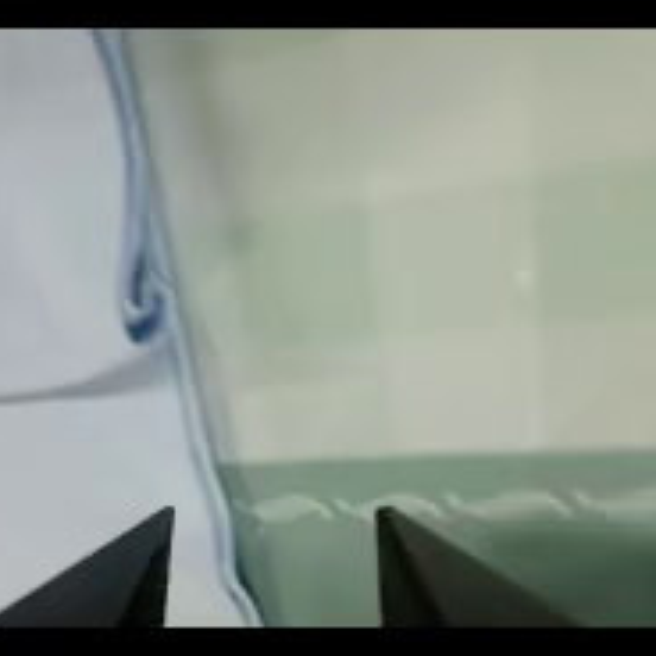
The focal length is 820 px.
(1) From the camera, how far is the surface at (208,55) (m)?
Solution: From where the picture was taken, the surface at (208,55) is about 0.217 metres away.
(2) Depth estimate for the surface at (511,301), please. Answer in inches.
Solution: The distance from the camera to the surface at (511,301) is 8.8 inches.
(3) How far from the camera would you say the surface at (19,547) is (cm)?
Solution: Relative to the camera, the surface at (19,547) sits at a depth of 33.3 centimetres.
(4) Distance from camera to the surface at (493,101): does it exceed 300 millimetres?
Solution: nope
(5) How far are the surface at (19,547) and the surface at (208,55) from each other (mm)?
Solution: A straight line from the surface at (19,547) to the surface at (208,55) would be 224 millimetres long.
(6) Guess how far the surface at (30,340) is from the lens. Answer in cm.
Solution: The surface at (30,340) lies at roughly 28.2 centimetres from the camera.
